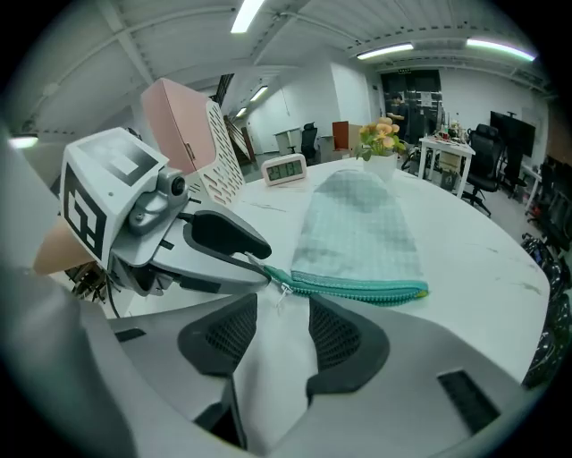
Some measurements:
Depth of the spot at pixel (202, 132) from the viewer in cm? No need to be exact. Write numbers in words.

Twenty-four centimetres.

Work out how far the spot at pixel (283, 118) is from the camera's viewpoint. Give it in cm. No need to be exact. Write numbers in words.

Three hundred thirty-six centimetres.

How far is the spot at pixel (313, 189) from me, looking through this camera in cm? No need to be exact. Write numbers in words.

Thirty-three centimetres.

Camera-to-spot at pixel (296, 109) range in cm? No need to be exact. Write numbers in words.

Two hundred ninety-three centimetres.

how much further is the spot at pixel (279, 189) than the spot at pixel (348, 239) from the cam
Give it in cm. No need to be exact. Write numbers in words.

Twenty-four centimetres.

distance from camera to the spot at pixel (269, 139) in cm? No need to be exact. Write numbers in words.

Four hundred sixteen centimetres.

